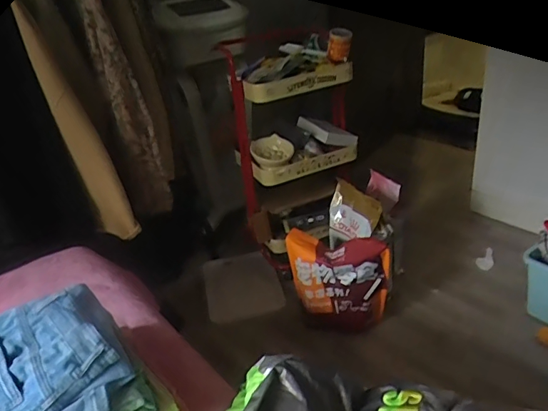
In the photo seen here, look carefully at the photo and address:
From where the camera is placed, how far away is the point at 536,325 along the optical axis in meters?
1.42

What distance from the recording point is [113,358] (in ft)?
2.05

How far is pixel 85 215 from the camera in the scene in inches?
51.29

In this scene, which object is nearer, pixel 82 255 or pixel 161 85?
pixel 82 255

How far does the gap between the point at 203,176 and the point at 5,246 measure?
86.5cm

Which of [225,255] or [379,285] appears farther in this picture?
[225,255]

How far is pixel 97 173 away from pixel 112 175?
0.131 ft

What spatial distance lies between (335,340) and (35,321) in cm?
92.2

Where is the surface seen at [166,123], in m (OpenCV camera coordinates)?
(-0.334, -0.254, 1.439)

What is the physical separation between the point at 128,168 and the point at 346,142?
75.2 centimetres

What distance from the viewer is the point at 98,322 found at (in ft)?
2.25

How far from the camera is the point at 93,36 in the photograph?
4.075 ft

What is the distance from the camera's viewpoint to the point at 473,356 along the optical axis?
1.38 meters

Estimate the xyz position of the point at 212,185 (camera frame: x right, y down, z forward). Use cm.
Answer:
(-26.0, -8.6, 194.5)

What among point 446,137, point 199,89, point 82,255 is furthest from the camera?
point 446,137

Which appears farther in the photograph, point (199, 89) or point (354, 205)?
point (199, 89)

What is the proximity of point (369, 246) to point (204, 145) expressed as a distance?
0.84m

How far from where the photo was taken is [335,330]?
1422 millimetres

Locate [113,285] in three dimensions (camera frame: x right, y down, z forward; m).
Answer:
(-0.367, 0.184, 1.059)

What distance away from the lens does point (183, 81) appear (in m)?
1.73

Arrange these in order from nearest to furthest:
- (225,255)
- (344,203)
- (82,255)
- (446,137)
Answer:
(82,255) < (344,203) < (225,255) < (446,137)

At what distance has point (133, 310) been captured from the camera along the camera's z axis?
96.3 cm

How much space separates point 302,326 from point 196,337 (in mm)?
390
